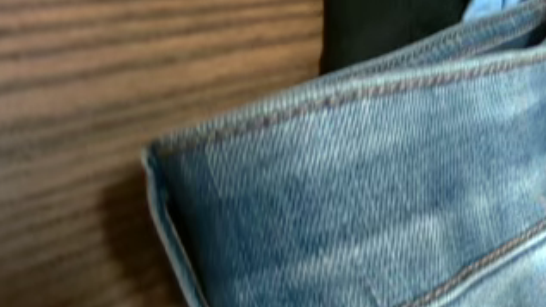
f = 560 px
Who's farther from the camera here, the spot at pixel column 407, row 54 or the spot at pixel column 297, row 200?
The spot at pixel column 407, row 54.
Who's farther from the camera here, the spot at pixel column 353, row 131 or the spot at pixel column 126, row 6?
The spot at pixel column 126, row 6.
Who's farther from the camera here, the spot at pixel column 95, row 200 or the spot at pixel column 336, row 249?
The spot at pixel column 95, row 200.
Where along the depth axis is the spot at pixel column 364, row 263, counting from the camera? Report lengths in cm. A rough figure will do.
9 cm.
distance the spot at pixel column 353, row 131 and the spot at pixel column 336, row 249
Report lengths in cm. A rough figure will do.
2 cm.
